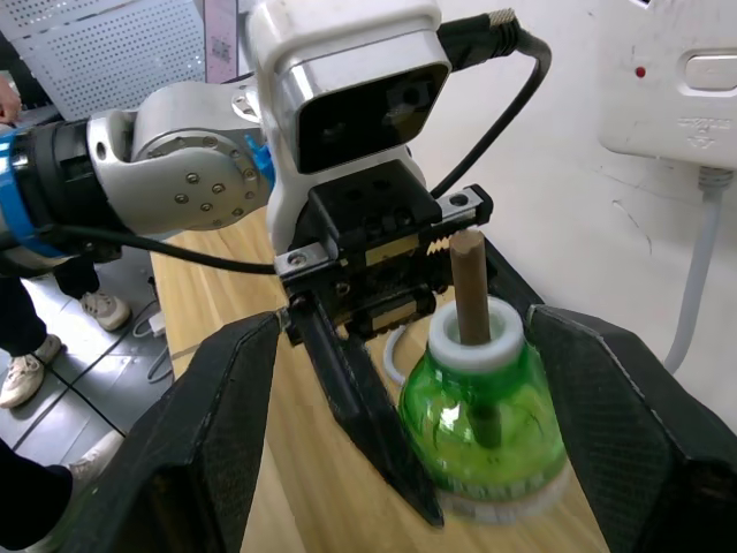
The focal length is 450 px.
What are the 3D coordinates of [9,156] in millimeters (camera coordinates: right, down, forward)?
(-152, -52, 187)

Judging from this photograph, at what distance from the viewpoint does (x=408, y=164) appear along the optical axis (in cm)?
16.5

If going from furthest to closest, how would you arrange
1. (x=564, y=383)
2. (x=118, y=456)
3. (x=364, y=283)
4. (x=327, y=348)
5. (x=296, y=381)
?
(x=296, y=381) → (x=364, y=283) → (x=327, y=348) → (x=564, y=383) → (x=118, y=456)

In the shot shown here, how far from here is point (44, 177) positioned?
18.8 centimetres

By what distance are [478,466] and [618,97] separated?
0.175m

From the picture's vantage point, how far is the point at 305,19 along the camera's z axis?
104 millimetres

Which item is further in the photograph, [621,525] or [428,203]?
[428,203]

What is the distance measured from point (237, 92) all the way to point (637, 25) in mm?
174

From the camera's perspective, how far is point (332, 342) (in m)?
0.133

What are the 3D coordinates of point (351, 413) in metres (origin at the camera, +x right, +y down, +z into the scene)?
(-0.004, 0.034, 0.113)

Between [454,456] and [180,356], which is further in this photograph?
[180,356]

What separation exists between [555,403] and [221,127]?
17.1 centimetres

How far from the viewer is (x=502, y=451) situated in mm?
103

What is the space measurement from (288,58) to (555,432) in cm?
10.8

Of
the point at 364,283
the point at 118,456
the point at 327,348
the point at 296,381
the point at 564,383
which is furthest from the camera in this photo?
the point at 296,381

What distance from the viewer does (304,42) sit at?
10.5 cm

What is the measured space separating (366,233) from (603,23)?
142 mm

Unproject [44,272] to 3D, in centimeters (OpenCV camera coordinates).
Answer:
(-16.0, -0.4, 21.9)

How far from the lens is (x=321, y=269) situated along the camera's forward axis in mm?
147

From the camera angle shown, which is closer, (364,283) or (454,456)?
(454,456)

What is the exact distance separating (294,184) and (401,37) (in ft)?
0.210

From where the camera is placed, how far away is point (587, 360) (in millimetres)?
79

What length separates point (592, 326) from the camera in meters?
0.083
